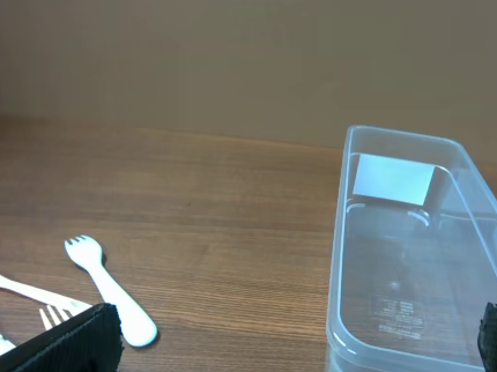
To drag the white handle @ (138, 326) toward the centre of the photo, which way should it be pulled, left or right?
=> right
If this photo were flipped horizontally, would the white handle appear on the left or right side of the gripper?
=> right
